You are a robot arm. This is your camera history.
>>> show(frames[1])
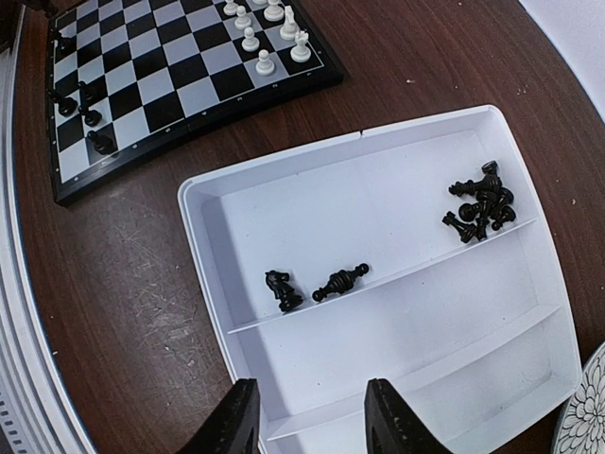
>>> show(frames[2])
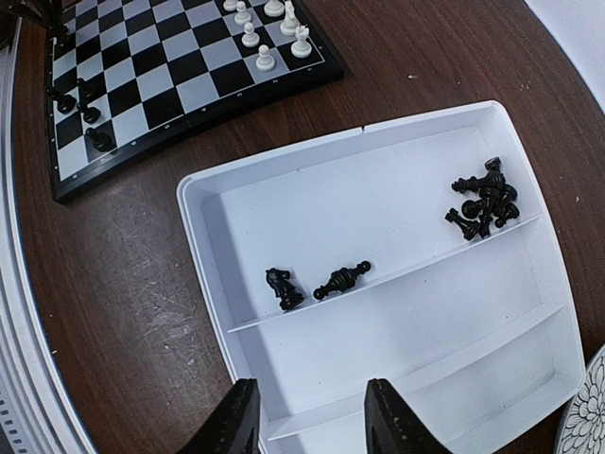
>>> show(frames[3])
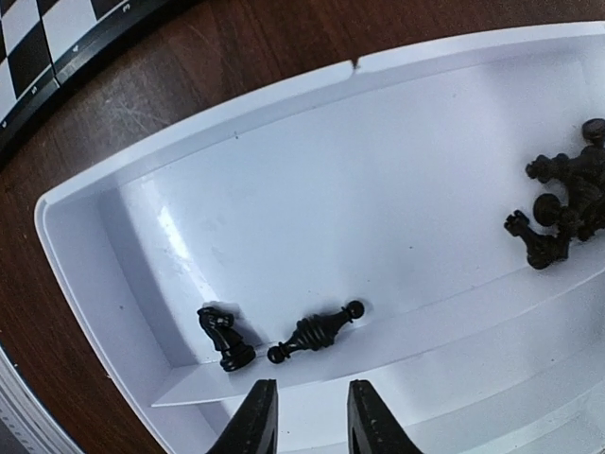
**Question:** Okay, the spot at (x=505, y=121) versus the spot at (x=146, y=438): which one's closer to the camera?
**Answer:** The spot at (x=505, y=121)

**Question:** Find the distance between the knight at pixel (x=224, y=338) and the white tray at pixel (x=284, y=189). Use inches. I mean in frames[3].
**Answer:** Roughly 2.8 inches

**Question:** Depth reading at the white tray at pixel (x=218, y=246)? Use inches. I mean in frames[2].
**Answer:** Roughly 9.1 inches

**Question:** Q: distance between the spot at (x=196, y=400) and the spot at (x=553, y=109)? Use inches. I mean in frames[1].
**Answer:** Roughly 18.8 inches

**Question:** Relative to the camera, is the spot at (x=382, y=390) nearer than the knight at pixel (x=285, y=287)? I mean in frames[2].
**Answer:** Yes

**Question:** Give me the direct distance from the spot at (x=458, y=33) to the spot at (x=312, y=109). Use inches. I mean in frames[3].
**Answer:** Roughly 3.0 inches

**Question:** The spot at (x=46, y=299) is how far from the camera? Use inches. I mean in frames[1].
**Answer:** Roughly 8.7 inches

